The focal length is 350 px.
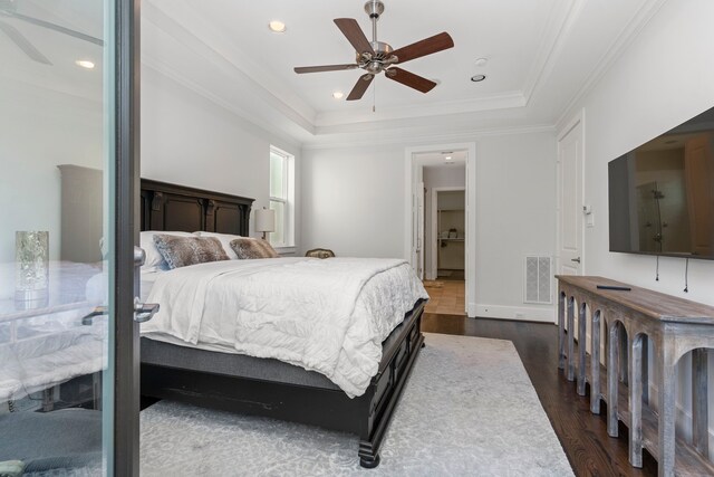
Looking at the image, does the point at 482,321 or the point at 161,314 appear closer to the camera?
the point at 161,314

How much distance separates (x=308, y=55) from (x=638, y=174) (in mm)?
2917

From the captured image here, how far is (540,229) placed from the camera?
15.4 ft

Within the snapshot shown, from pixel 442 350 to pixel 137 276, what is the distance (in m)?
3.06

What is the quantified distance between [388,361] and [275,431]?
0.76m

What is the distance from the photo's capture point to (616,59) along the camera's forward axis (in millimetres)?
2805

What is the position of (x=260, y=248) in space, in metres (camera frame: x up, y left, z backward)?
(-0.10, 0.95, -3.41)

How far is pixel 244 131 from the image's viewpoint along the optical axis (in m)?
4.30

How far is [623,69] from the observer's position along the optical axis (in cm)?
269

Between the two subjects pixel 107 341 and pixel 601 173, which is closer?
pixel 107 341

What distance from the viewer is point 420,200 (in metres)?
6.04

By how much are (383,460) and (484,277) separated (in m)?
3.65

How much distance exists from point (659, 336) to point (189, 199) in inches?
139

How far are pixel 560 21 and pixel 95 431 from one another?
11.5 ft

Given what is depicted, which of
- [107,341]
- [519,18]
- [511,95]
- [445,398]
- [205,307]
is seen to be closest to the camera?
[107,341]

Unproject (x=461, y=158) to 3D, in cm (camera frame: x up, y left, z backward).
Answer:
(170, -220, -730)

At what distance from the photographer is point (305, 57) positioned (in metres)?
3.43

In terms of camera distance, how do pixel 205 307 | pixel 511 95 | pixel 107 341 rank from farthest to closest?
pixel 511 95, pixel 205 307, pixel 107 341

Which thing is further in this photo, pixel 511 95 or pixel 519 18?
pixel 511 95

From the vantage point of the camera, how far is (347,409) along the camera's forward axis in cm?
177

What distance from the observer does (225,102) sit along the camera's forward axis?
12.8 feet

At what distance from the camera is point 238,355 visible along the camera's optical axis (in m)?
1.94

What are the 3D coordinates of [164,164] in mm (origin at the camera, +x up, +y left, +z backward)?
(668, 1745, -3137)
